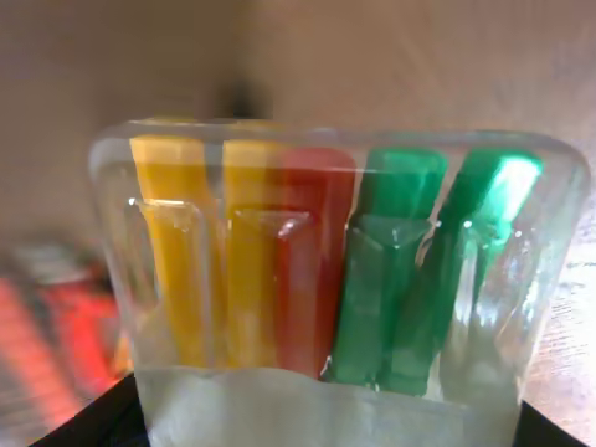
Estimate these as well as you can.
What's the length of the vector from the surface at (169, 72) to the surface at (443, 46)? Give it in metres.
The distance is about 0.115 metres.

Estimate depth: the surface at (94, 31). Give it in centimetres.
About 17.9 centimetres.

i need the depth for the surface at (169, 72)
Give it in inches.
Maybe 7.0 inches.

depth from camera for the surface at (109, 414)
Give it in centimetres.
6.4 centimetres or so.

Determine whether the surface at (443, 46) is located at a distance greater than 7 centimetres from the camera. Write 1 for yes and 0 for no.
1

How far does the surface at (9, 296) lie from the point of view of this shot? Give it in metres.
The surface at (9, 296) sits about 0.241 metres away.

